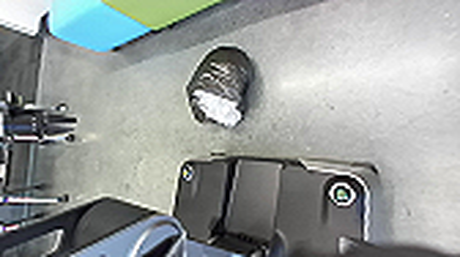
Prompt: Is it false that the green seat near (157, 15) sits left of the photo's centre?
Response: no

Prompt: Wedging a spacer between the green seat near (157, 15) and the blue seat near (86, 23), should it be placed just right or left of the blue seat near (86, 23) in the image?
Response: right

